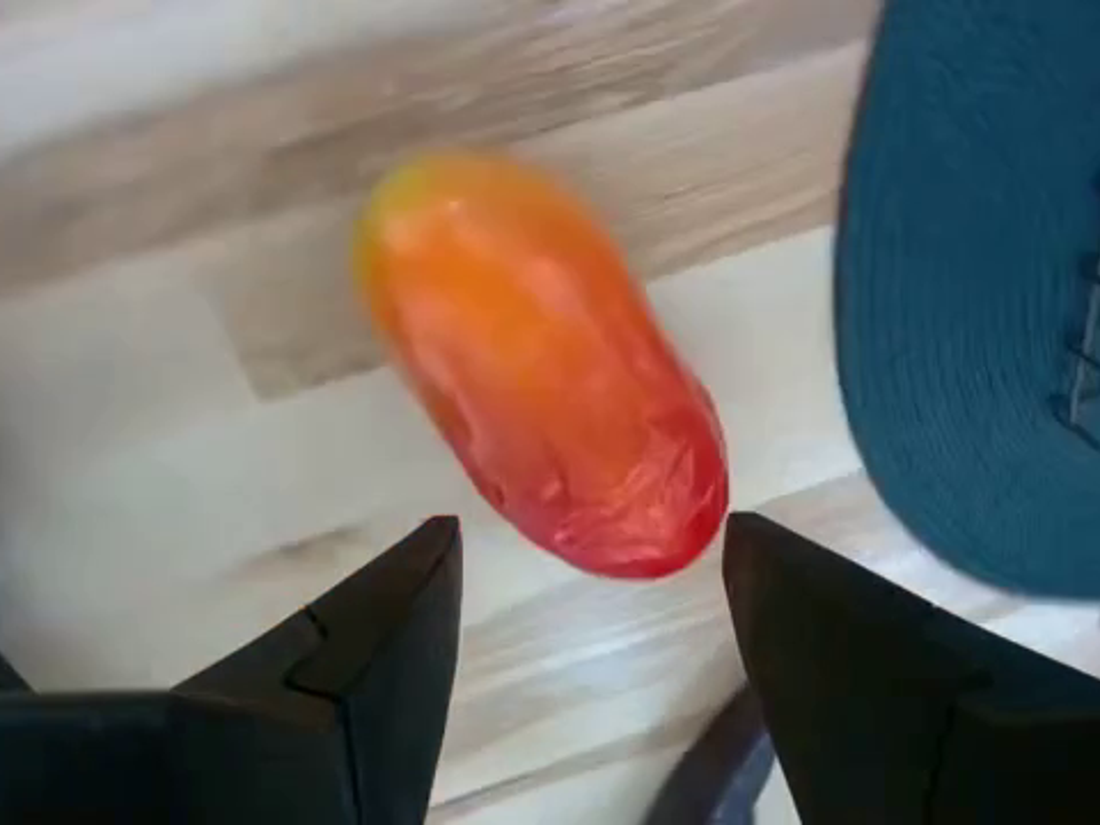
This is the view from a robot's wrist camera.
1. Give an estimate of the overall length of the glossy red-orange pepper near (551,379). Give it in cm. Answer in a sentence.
At its longest, the glossy red-orange pepper near (551,379) measures roughly 10 cm.
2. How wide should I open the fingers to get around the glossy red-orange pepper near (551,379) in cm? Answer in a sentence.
The glossy red-orange pepper near (551,379) is roughly 5 cm across.
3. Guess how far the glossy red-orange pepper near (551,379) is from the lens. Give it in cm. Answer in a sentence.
The glossy red-orange pepper near (551,379) appears at a camera distance of 14 cm.
